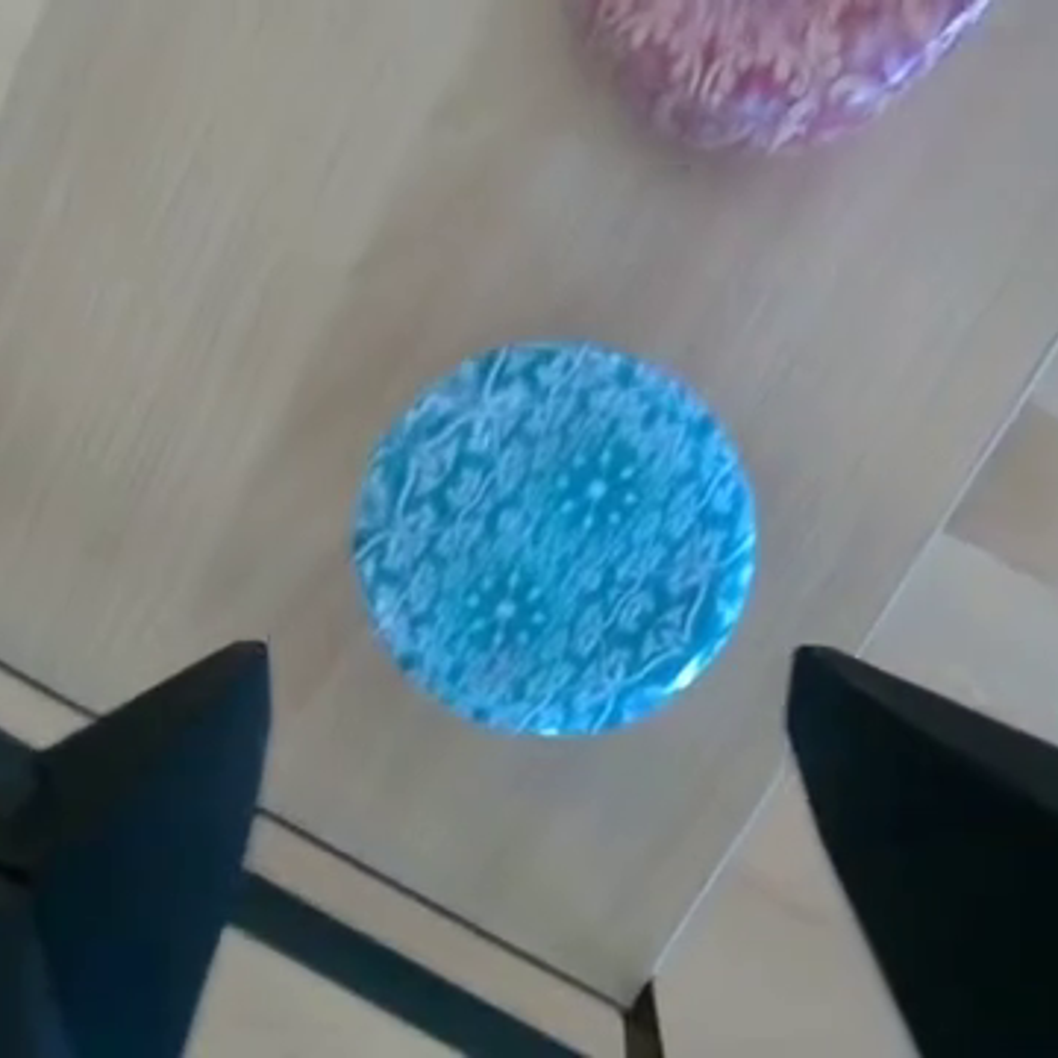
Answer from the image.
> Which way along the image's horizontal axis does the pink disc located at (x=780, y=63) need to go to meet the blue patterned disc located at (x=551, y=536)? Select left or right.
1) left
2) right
1) left
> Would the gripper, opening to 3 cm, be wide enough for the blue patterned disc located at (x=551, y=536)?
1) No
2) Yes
1) No
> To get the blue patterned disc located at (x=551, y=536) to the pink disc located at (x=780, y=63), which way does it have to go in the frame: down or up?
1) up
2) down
1) up
